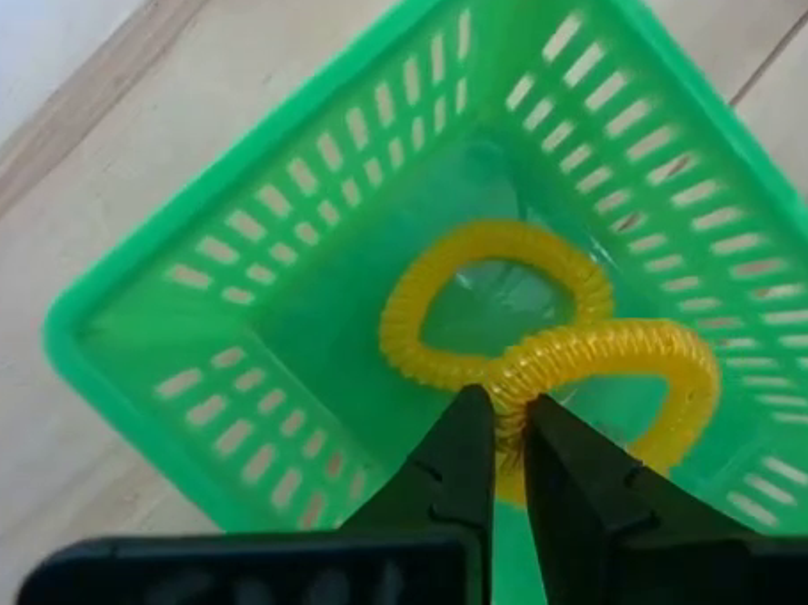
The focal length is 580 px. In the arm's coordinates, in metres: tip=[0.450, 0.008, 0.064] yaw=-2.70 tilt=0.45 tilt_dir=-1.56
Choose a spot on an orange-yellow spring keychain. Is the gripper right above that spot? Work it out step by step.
Orange-yellow spring keychain: pixel (595, 346)
Going straight down, the gripper lands at: (464, 396)
Gap right in the picture ≈ 0.016 m
Gap up in the picture ≈ 0.012 m
Picture right, in the arm's axes = (cos(yaw), sin(yaw)) = (cos(-2.70), sin(-2.70)) = (-0.904, -0.427)
Picture up, in the arm's axes = (-sin(yaw), cos(yaw)) = (0.427, -0.904)
Move = gap right · picture right + gap up · picture up = 0.016 · (-0.904, -0.427) + 0.012 · (0.427, -0.904) = (-0.009, -0.018) m
Target = tip + move = (0.450, 0.008) + (-0.009, -0.018) = (0.441, -0.010) m
Length of the move = √((-0.009)² + (-0.018)²) = 0.02012 m
Lined up (within 0.02 m)? 0.02012 ≥ 0.02, so no
